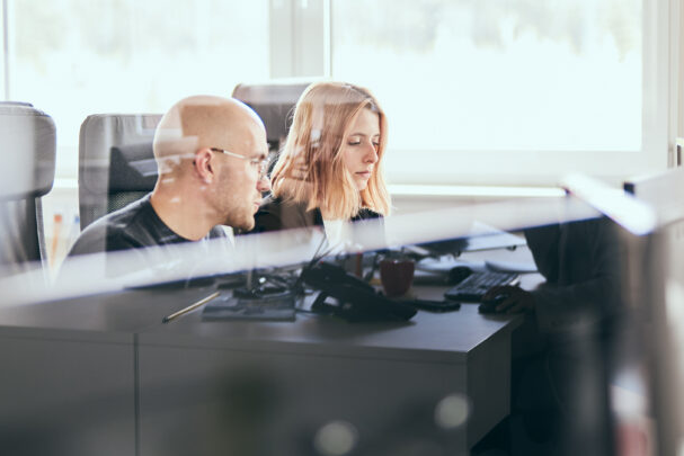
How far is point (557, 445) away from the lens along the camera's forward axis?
180 centimetres

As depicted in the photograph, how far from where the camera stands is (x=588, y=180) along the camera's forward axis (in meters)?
1.71

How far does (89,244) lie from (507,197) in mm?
783

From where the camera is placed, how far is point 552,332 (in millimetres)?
1763

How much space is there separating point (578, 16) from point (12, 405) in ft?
4.09

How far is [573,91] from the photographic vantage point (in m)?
1.74

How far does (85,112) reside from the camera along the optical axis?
6.49 ft

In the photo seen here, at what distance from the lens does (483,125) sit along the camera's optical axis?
69.8 inches

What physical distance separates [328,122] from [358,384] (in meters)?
0.47

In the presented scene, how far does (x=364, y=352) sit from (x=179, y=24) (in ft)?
2.43

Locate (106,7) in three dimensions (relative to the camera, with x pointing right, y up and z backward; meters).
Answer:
(-0.47, 0.44, -1.98)

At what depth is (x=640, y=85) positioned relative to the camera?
5.49 feet

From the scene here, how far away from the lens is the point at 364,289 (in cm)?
180

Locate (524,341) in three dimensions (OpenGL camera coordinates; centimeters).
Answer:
(31, -19, -175)

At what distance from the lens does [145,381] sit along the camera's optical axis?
71.4 inches

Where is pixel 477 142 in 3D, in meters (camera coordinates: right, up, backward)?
(0.23, 0.15, -1.78)

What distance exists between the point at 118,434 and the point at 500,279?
743mm

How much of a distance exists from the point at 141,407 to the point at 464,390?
1.92ft
